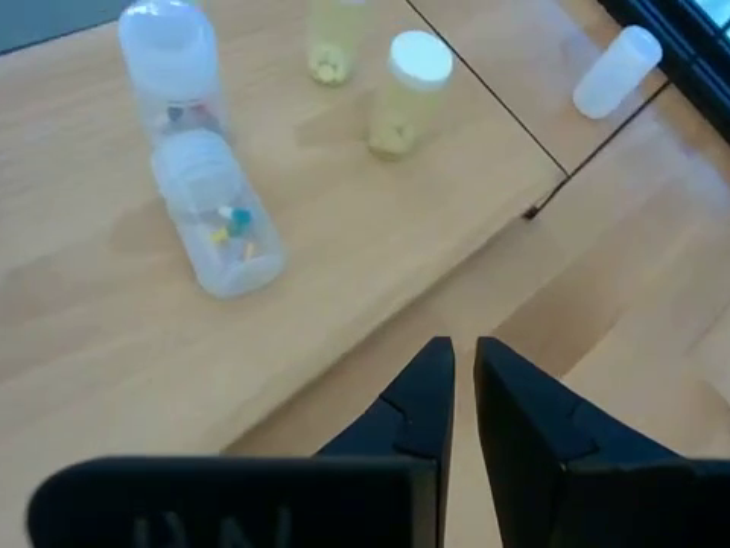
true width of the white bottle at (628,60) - 3.3 centimetres.
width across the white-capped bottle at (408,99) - 2.7 centimetres.
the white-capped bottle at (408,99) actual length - 6.3 centimetres.
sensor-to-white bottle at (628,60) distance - 33.2 centimetres.
